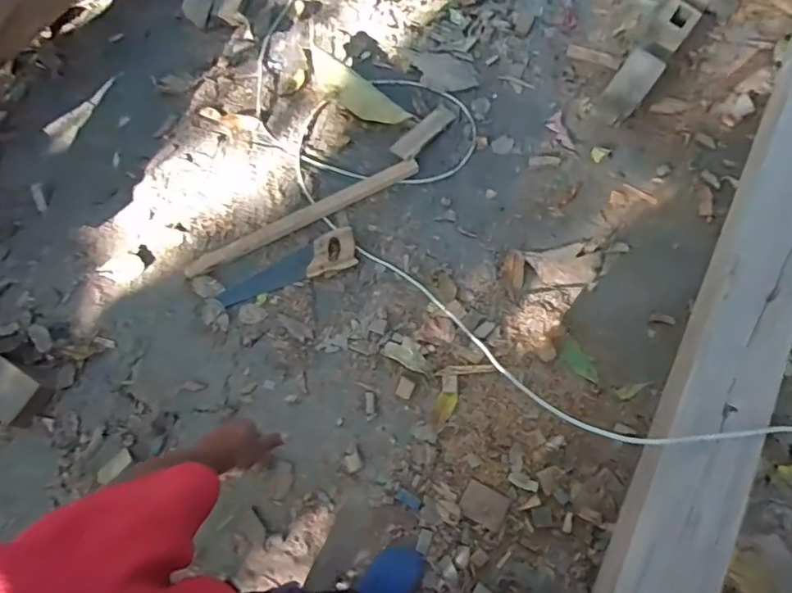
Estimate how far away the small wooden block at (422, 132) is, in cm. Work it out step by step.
Endpoints: (397, 157), (449, 109)
Actual size ≈ 22.2 cm
Apparent size = √((449 − 397)² + (157 − 109)²) = 71 px
Focal length ≈ 540 px
Distance = focal length × actual size ÷ apparent size = 540 × 22.2 ÷ 71 = 168.8 cm
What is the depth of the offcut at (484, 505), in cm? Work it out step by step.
Endpoints: (463, 494), (504, 517)
Actual size ≈ 11.7 cm
Apparent size = √((504 − 463)² + (517 − 494)²) = 47 px
Distance = focal length × actual size ÷ apparent size = 540 × 11.7 ÷ 47 = 134.4 cm
